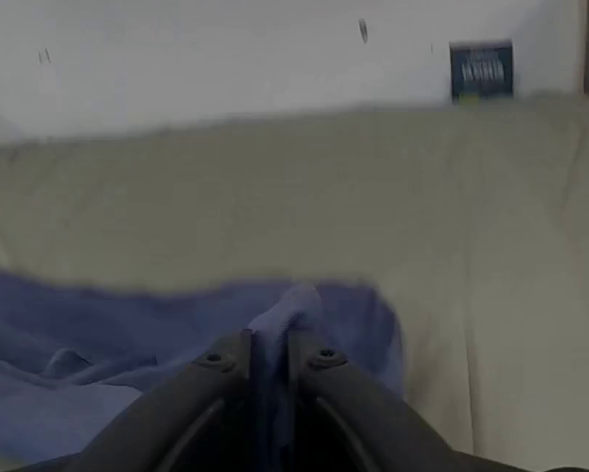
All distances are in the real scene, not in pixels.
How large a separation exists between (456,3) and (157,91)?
34.10 inches

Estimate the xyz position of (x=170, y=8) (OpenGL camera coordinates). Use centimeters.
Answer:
(-33.3, 60.0, -95.9)

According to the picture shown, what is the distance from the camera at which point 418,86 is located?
3.365 ft

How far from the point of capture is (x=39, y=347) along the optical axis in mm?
437

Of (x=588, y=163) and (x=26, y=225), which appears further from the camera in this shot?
(x=26, y=225)

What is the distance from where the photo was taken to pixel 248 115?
3.693 ft

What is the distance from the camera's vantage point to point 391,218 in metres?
0.586

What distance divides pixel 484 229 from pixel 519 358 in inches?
8.16

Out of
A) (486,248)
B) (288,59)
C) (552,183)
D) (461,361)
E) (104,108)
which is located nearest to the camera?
(461,361)

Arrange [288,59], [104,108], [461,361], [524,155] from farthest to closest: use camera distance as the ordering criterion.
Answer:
[104,108] > [288,59] > [524,155] > [461,361]

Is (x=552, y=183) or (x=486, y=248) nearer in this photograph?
(x=486, y=248)

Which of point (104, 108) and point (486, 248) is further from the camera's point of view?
point (104, 108)

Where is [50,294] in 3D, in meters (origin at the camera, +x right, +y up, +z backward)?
(-0.346, -0.096, -0.529)

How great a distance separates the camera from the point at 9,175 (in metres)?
0.939

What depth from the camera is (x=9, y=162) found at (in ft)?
3.386

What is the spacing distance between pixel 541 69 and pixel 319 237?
2.818ft

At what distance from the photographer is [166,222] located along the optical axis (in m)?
0.663

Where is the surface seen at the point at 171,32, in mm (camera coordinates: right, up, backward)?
(-335, 545, -999)

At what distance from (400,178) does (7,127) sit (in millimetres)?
1391

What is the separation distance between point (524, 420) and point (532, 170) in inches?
17.08

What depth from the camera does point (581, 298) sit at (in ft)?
1.314

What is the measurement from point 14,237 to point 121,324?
388mm

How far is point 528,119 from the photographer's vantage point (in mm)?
765
